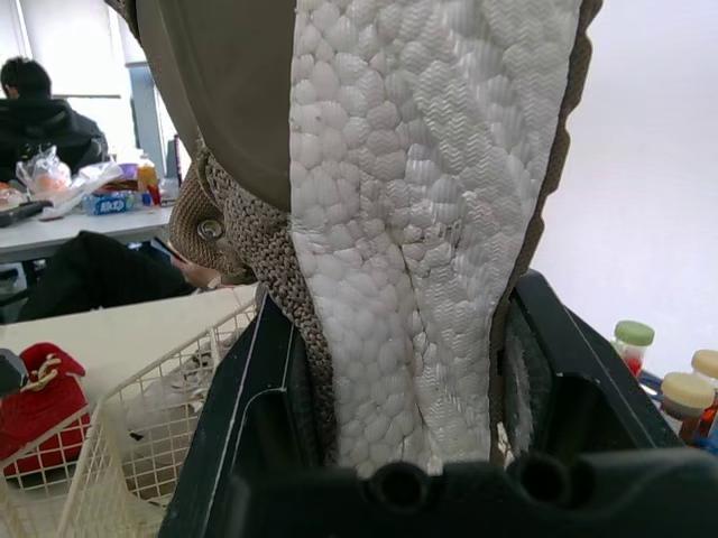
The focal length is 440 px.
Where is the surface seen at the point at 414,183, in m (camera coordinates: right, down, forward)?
(0.008, -0.013, 0.067)

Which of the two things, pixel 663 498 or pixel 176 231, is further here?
pixel 176 231

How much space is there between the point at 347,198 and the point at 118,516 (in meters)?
0.377

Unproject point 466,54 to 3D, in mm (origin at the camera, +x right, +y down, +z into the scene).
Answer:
(15, -30, 61)

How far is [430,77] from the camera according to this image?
0.061 m

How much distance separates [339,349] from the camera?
71 mm

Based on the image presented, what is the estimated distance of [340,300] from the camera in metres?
0.069

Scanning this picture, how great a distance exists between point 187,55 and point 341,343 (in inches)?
2.04

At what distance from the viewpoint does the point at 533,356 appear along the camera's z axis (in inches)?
2.78

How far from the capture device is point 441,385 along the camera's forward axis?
0.262 ft

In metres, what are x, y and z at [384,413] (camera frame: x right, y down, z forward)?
(0.004, 0.025, 0.078)

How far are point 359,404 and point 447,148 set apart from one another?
45 mm

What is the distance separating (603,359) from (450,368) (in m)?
0.025

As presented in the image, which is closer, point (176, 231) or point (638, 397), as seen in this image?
point (638, 397)

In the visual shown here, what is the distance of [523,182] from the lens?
0.068 meters

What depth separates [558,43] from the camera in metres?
0.063

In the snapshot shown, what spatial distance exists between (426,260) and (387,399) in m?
0.026

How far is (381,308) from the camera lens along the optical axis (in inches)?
2.80

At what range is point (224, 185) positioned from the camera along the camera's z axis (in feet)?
0.232
